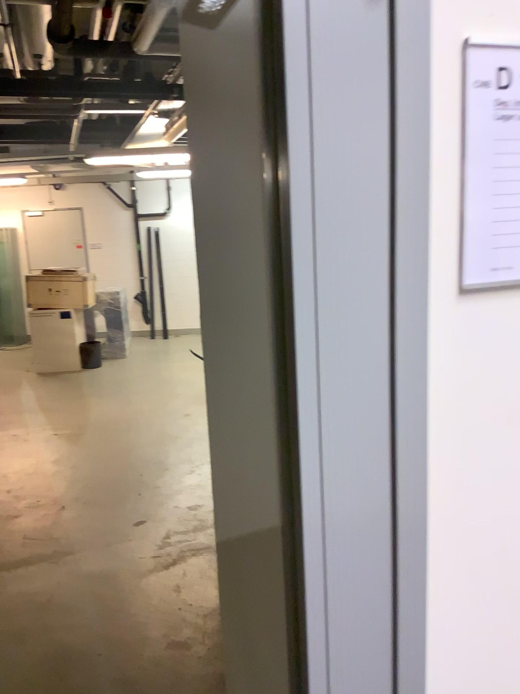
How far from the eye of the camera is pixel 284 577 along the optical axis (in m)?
0.71

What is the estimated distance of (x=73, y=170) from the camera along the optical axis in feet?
8.00

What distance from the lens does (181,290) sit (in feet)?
8.83

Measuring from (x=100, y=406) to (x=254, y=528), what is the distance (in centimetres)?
168

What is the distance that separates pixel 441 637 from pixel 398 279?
15.4 inches

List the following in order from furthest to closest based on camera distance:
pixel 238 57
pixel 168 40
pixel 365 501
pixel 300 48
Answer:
pixel 168 40, pixel 238 57, pixel 365 501, pixel 300 48

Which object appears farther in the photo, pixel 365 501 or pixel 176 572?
pixel 176 572

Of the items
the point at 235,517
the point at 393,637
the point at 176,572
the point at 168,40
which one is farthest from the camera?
the point at 176,572

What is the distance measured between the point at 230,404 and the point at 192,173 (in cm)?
49

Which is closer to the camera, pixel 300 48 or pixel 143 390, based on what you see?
pixel 300 48

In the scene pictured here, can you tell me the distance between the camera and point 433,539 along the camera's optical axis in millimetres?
588

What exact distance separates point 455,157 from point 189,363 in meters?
2.29

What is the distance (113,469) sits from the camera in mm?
2697

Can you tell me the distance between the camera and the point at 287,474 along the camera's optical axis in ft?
1.79

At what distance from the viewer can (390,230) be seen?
1.64ft

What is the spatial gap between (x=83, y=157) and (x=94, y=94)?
0.26 metres

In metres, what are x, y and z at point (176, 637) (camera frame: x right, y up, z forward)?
(-0.39, -1.39, 2.70)

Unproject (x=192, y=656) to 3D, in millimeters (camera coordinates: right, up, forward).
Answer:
(-300, -1425, 2596)

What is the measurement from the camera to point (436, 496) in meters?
0.58

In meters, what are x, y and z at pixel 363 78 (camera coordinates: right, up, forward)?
(0.08, 0.21, 0.47)

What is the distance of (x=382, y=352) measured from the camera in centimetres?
52

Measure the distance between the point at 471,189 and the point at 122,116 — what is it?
2.23 m

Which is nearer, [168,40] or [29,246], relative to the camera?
[29,246]
